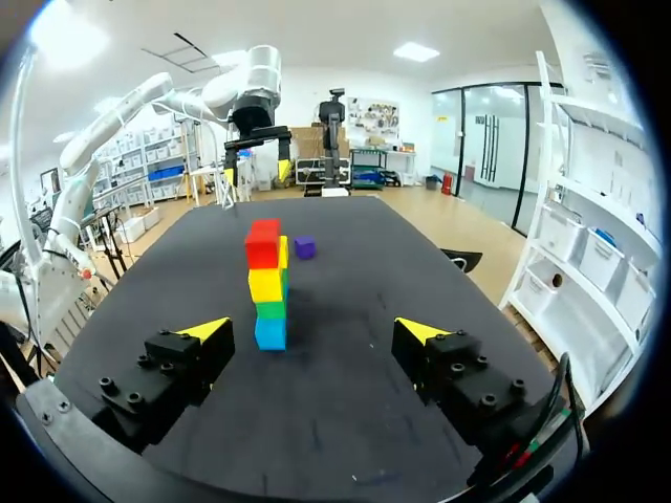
Estimate the camera's range to the spot at (x=285, y=287).
A. 28 centimetres B. 20 centimetres

A

How much extra depth does the spot at (x=368, y=135) have over the spot at (x=241, y=106)?
A. 389 centimetres B. 751 centimetres

A

how far away is the spot at (x=347, y=135) from the camera in this shot
A. 849 centimetres B. 415 centimetres

B

Which is nearer to the camera, would you say: the spot at (x=334, y=321) or the spot at (x=353, y=103)?
A. the spot at (x=334, y=321) B. the spot at (x=353, y=103)

A

Using depth, how far is the spot at (x=334, y=321) from the spot at (x=347, y=135)?
A. 890 centimetres B. 455 centimetres

B

Tell me how far into the scene the spot at (x=325, y=148) sits, measured from the camera.
A. 254 centimetres B. 127 centimetres C. 64 centimetres D. 508 centimetres

A

Q: distance between the spot at (x=353, y=103) and the spot at (x=285, y=287)?
A. 321 centimetres B. 470 centimetres C. 219 centimetres D. 688 centimetres

B

